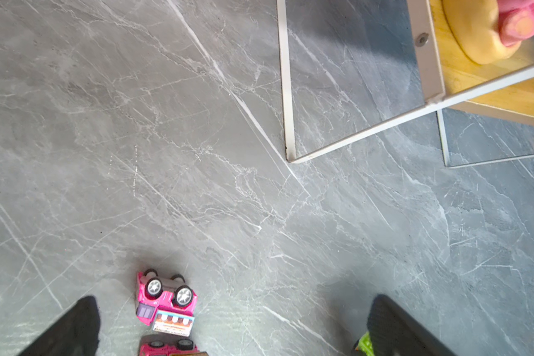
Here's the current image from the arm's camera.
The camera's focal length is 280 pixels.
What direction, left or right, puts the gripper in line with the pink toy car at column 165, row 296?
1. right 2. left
2
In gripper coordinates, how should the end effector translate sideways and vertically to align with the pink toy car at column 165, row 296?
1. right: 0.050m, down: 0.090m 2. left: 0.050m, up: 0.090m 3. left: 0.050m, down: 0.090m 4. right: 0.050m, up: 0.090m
3
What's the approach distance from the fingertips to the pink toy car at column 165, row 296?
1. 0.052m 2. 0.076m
2
